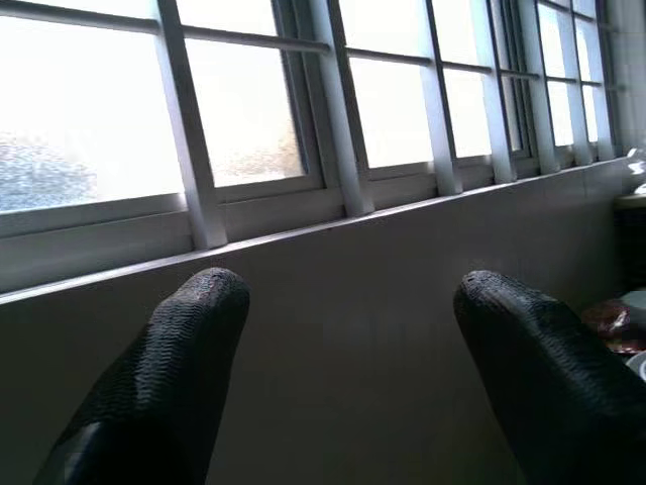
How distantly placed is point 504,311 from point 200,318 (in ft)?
0.193

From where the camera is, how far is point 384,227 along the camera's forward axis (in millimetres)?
422

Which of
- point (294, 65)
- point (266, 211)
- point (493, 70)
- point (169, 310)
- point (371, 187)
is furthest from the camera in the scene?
point (493, 70)

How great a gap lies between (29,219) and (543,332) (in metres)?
0.318

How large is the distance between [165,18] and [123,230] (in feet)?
0.603

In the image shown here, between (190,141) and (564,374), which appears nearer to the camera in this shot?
(564,374)

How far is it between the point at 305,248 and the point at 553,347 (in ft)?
0.936

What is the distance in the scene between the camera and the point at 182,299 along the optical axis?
80 mm

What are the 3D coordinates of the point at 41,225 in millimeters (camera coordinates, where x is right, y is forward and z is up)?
(-196, 282, 10)

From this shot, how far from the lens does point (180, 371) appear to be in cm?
6.3

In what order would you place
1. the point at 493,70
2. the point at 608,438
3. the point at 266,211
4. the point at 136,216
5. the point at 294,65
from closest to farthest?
the point at 608,438 → the point at 136,216 → the point at 266,211 → the point at 294,65 → the point at 493,70

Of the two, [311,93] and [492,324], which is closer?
[492,324]

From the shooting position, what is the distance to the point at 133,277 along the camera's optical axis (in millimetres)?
251

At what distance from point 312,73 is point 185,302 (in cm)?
46.6

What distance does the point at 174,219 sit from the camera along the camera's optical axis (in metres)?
0.341

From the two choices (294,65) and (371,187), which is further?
(371,187)

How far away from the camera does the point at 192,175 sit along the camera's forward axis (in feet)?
1.138

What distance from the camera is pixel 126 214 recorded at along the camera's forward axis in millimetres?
321

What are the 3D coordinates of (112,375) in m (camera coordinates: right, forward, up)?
(-0.033, 0.062, -0.021)

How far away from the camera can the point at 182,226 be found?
34.4cm

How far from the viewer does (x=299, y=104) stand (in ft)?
1.581

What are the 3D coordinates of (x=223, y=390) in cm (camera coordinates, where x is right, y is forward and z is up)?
(-2.1, 8.4, -3.1)

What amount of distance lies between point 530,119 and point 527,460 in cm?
94.0
